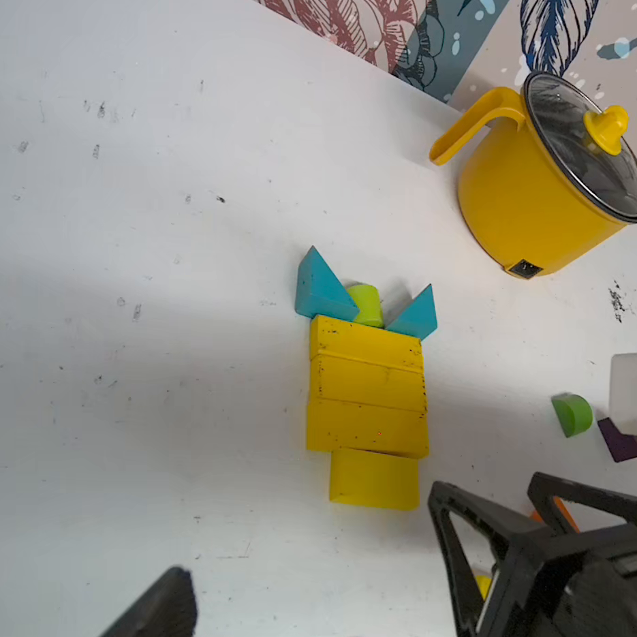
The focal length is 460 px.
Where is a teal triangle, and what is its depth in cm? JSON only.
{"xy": [321, 293], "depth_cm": 32.4}
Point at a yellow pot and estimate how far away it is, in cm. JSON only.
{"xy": [552, 183], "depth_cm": 41.1}
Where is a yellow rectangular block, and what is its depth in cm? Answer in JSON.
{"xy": [343, 424], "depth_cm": 30.7}
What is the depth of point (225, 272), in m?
0.326
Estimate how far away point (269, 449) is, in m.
0.290
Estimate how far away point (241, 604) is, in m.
0.247
